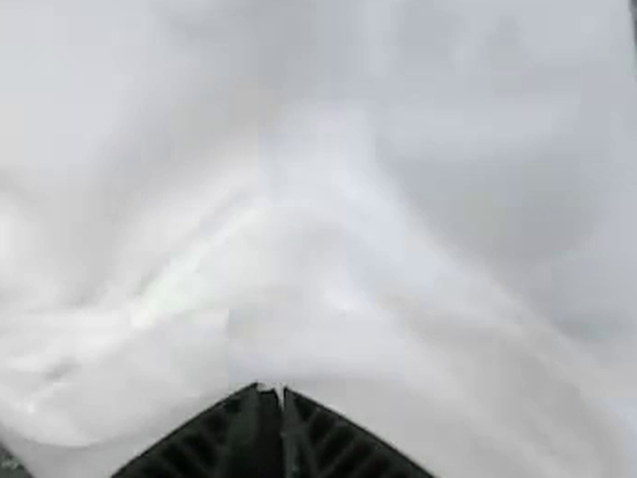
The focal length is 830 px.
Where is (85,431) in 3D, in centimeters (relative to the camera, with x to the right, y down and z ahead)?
(-4.2, 3.4, 14.7)

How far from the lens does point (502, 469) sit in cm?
16.4

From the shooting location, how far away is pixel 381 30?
0.140 metres

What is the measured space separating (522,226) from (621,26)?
1.49 inches

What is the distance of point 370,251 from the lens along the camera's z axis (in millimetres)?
147

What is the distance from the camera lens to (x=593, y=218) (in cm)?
15.6

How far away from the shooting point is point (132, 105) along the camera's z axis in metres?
0.138

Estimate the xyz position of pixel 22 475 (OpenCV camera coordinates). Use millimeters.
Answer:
(-57, 46, 159)

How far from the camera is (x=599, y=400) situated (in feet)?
0.537

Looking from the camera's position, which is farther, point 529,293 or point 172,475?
point 529,293

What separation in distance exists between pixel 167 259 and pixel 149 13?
0.040 m

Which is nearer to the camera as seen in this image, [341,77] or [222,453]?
[222,453]

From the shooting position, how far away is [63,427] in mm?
146

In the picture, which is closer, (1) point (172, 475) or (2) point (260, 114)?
(1) point (172, 475)

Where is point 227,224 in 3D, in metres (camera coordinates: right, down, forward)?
(-0.016, -0.002, 0.144)

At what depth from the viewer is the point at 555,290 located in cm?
15.8

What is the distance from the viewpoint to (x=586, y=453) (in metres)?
0.166

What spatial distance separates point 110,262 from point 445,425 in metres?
0.071

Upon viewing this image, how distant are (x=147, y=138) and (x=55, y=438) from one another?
0.056 m

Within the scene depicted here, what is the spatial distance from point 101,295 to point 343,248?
0.043 meters

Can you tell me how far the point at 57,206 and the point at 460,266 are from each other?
0.071 metres
